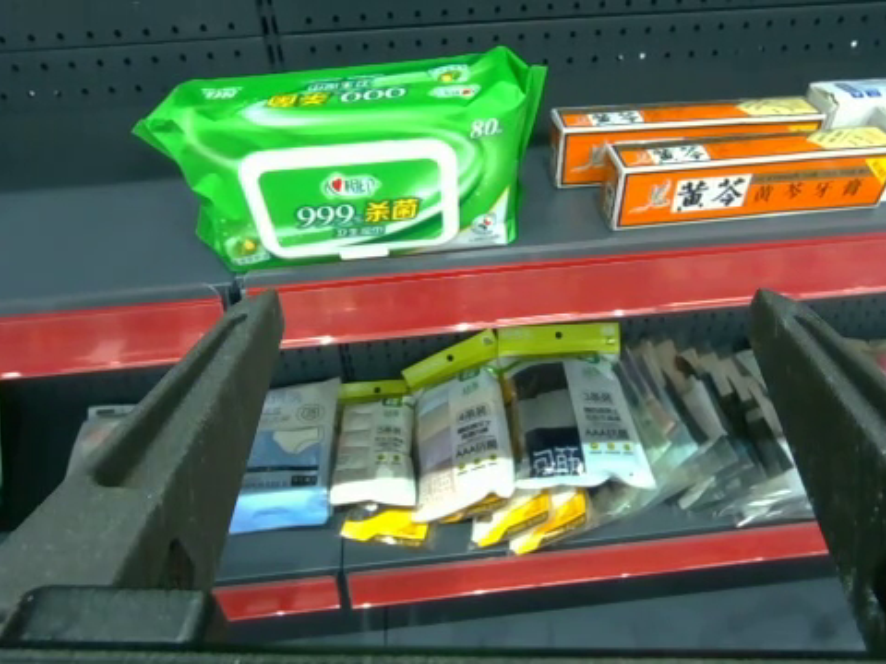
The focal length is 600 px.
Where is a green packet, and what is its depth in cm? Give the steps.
Pixel: (349, 163)
Edges: (187, 180), (526, 143)
Size in pixels = sqrt((526 - 187)**2 + (180 - 143)**2) = 341 px
Real size ~ 18.8 cm
Distance from the camera = focal length * real size / size in pixels = 600 * 18.8 / 341 = 33.1 cm
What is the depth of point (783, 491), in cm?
79.7
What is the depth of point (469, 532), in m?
0.716
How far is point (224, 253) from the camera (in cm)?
35.9
